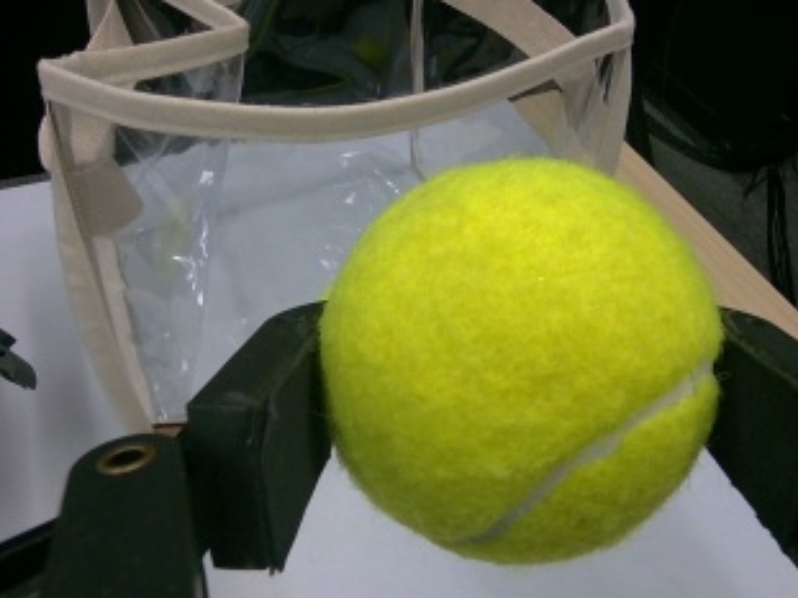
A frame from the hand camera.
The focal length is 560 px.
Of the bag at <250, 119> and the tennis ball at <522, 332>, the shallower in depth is the tennis ball.
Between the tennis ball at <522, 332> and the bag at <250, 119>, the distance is 0.12 m.
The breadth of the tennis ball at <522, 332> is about 0.06 m.
